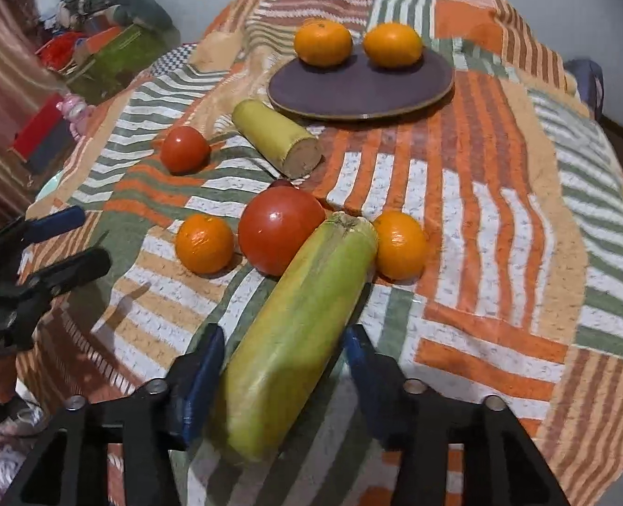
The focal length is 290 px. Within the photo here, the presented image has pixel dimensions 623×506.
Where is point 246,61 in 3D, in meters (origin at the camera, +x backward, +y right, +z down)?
(-0.335, -0.085, -0.275)

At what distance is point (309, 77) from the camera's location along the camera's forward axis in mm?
277

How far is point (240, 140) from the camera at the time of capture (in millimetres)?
224

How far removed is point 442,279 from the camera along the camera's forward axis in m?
0.14

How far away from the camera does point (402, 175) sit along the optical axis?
178 millimetres

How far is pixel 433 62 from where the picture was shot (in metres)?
0.23

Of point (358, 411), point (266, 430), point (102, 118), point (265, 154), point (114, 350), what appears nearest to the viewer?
point (266, 430)

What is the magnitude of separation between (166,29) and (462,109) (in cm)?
167.2

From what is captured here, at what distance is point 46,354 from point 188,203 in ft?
0.58

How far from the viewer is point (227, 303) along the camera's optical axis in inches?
5.97

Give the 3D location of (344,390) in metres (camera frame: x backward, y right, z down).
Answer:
(-0.111, 0.015, 0.057)

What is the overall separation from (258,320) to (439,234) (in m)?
0.10

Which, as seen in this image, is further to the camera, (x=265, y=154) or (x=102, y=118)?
(x=102, y=118)

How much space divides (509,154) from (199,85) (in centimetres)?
39.2

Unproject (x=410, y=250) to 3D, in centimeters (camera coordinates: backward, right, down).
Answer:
(-12.8, 4.6, -0.1)

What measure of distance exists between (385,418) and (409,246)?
8.1 cm

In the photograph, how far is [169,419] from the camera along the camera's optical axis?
0.203ft

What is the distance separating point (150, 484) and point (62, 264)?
0.413ft

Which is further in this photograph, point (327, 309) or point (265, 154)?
point (265, 154)

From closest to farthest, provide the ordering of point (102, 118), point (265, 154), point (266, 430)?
point (266, 430), point (265, 154), point (102, 118)

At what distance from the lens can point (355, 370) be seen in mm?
97

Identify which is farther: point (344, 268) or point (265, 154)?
point (265, 154)

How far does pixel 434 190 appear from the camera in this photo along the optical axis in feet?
0.55
